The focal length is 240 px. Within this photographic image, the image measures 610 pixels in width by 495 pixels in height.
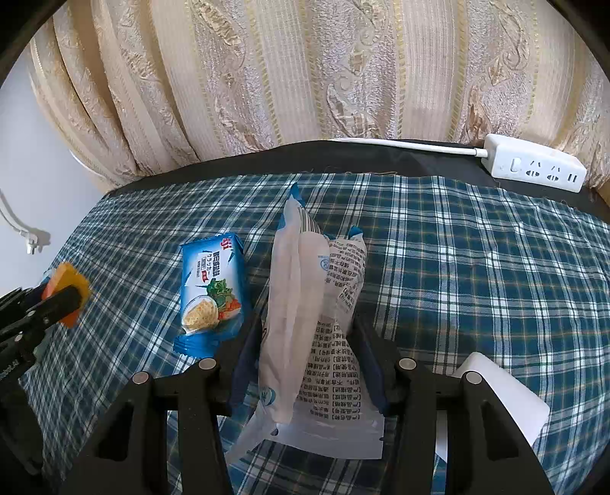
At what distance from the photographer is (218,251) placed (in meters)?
0.17

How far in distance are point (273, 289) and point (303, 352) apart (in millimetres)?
33

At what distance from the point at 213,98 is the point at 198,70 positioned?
52mm

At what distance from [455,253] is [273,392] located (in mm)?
146

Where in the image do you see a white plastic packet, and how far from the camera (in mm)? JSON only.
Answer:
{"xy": [305, 274], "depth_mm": 107}

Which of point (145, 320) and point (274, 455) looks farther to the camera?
point (145, 320)

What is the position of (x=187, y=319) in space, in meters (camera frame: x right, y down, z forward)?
(-0.073, 0.039, 0.130)

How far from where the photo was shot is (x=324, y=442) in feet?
0.27

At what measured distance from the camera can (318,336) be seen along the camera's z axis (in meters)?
0.10

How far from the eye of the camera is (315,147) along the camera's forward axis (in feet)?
0.91

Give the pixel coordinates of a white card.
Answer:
[503,400]

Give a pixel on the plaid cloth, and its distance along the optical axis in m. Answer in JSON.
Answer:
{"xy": [477, 266], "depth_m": 0.131}

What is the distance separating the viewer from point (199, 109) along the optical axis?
27.4 centimetres

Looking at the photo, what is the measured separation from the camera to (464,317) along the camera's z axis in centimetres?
11.3

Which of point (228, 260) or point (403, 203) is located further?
point (403, 203)

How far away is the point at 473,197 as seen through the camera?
174 mm

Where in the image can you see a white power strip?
[534,168]

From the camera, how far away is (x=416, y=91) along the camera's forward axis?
18.8 centimetres

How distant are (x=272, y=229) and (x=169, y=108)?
27.8 centimetres

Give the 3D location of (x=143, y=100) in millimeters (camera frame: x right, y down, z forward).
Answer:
(-259, -254, 245)

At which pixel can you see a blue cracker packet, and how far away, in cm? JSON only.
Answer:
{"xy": [212, 289], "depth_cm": 14.1}

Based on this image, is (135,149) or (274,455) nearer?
(274,455)
